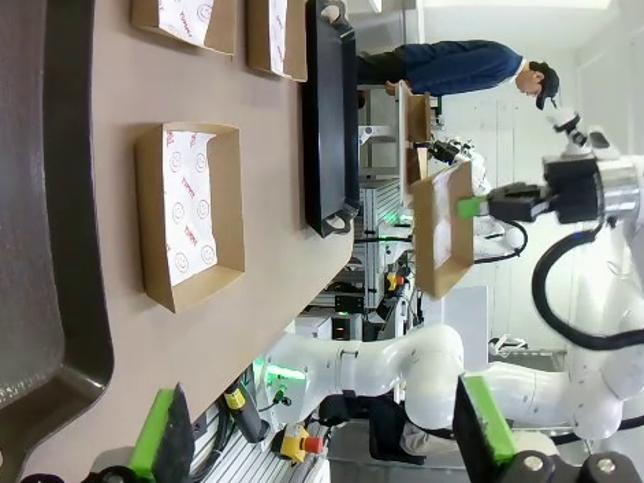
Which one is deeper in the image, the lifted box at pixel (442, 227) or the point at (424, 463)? the point at (424, 463)
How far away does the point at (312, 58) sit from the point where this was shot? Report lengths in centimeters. 74.4 centimeters
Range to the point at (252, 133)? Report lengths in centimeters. 59.5 centimeters
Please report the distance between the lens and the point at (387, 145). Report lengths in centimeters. 266.8 centimeters
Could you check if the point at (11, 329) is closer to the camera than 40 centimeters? yes
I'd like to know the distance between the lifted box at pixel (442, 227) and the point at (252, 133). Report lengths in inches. 10.0 inches
